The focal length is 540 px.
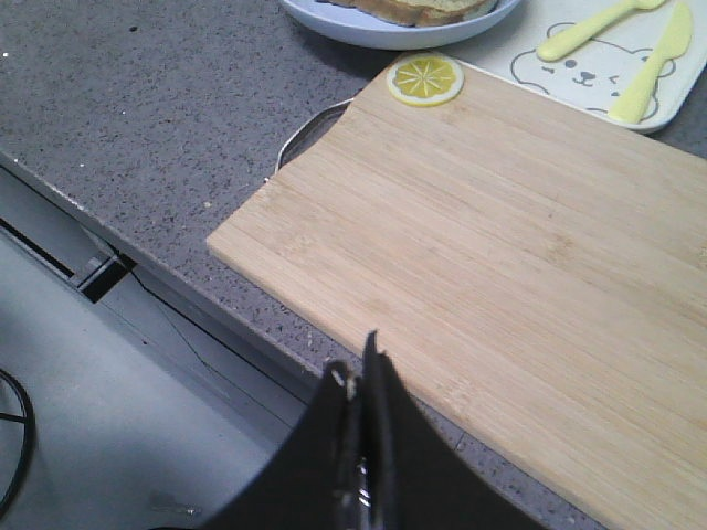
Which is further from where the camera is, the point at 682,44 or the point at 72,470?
the point at 72,470

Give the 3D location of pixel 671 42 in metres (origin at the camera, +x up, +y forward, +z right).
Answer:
(0.169, 0.441, 0.258)

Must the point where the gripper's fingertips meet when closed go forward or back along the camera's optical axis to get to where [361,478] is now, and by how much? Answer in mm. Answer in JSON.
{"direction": "back", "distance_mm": 19}

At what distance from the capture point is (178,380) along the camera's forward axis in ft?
3.823

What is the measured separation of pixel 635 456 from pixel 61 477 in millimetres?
1122

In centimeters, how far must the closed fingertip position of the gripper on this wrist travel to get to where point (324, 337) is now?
20.9

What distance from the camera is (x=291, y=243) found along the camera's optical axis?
0.344 meters

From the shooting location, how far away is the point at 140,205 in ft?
1.265

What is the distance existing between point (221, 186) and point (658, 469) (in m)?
0.310

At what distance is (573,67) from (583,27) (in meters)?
0.043

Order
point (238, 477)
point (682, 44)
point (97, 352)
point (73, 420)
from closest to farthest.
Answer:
point (682, 44)
point (238, 477)
point (73, 420)
point (97, 352)

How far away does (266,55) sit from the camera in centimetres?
47.1

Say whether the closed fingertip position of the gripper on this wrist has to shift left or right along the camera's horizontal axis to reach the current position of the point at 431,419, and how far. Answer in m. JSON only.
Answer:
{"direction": "right", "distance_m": 0.041}

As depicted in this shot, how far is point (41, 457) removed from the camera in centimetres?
109.5

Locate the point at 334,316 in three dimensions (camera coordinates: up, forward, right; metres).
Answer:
(-0.037, 0.317, -0.009)

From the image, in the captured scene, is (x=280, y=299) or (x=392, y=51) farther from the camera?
(x=392, y=51)

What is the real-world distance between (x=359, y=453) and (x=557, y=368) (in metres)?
0.226

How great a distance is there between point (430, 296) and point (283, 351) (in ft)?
0.303

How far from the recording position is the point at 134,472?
1.068 m

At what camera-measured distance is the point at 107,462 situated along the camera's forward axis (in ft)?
3.550

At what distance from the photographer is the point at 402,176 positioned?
0.370m

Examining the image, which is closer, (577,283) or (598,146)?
(577,283)

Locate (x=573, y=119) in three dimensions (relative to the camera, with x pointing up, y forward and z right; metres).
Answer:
(0.093, 0.387, 0.158)

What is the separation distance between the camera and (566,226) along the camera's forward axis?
0.337 m

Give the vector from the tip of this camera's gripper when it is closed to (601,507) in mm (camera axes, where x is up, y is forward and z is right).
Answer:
(-85, 136, 113)

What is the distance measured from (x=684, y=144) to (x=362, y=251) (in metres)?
0.245

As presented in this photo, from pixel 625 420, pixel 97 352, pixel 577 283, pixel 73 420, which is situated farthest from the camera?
pixel 97 352
